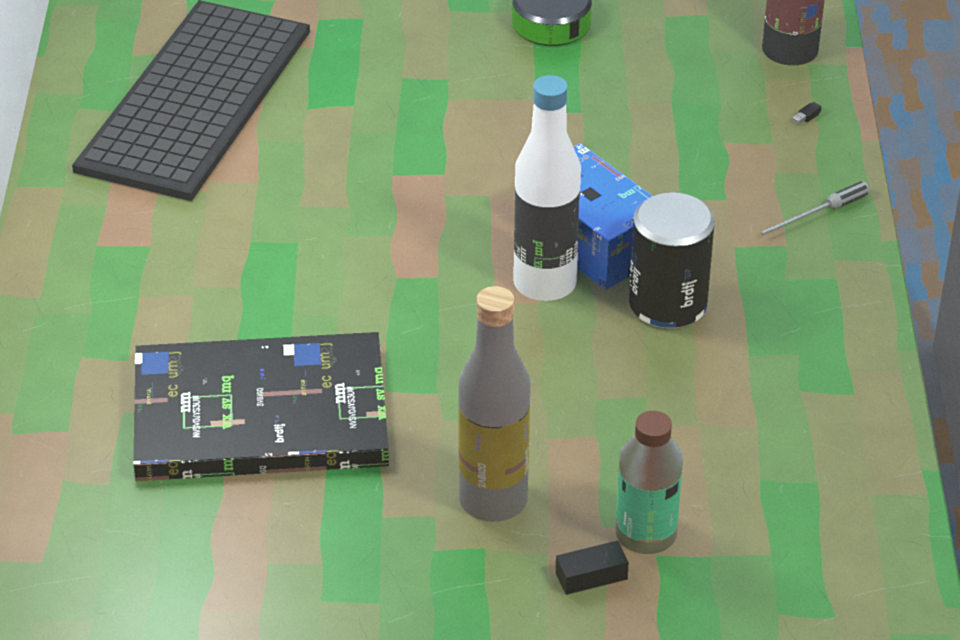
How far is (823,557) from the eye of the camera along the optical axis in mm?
2142

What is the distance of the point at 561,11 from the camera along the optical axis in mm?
2667

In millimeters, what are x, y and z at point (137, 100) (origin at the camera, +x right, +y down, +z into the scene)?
(-350, -225, 2580)

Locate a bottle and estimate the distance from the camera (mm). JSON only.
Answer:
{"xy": [494, 415], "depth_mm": 2084}

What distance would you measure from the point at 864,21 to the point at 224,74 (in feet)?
6.029

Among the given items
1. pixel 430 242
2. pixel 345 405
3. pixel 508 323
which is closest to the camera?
pixel 508 323

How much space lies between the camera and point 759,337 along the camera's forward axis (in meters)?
2.345

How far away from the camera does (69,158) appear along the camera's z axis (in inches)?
99.88

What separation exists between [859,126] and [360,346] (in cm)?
61.1

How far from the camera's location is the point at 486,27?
270.5 centimetres

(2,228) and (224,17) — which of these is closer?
(2,228)

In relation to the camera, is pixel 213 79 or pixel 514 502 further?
pixel 213 79

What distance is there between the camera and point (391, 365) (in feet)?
7.595

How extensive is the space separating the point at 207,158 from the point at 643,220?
47.9 cm

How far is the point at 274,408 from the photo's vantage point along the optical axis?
7.357ft

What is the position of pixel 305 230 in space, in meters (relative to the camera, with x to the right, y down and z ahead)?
(-0.170, -0.087, 2.456)

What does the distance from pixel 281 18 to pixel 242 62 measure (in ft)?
0.296

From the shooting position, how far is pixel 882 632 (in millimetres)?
2080

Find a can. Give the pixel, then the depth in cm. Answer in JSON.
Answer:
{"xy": [671, 260], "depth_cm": 229.1}
